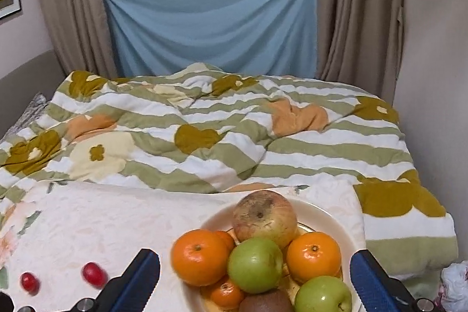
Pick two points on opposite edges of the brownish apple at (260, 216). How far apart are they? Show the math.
True span ≈ 6.9 cm
Edges: (233, 212), (297, 223)
Span in the image = √((297 − 233)² + (223 − 212)²) = 65 px
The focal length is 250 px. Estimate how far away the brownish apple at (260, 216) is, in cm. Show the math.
Depth = focal length × true span / span in the image = 250 × 6.9 / 65 = 26.5 cm
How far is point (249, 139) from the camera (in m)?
0.708
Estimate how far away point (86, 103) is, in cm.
89.8
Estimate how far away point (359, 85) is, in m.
1.238
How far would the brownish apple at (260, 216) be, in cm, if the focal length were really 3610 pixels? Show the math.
Depth = focal length × true span / span in the image = 3610 × 6.9 / 65 = 383.2 cm
